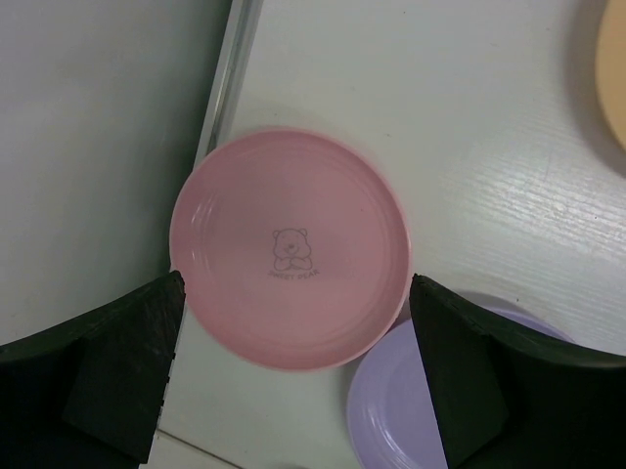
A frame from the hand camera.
Prompt: The lilac plate at 401,410 remains still. In the picture, must the pink plate at 291,249 travel down or up to get to it?
Response: Down.

Prompt: The lilac plate at 401,410 is fixed in place; which horizontal direction should the pink plate at 291,249 be shifted to reach it?
Response: Right.

